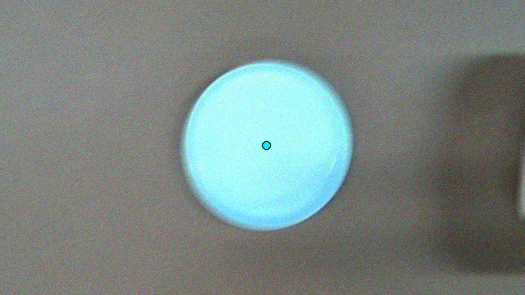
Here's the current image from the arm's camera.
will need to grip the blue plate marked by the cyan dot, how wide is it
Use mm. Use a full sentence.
The blue plate marked by the cyan dot is roughly 187 millimetres across.
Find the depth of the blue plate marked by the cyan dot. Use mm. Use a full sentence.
The camera is separated from the blue plate marked by the cyan dot by 606 millimetres.
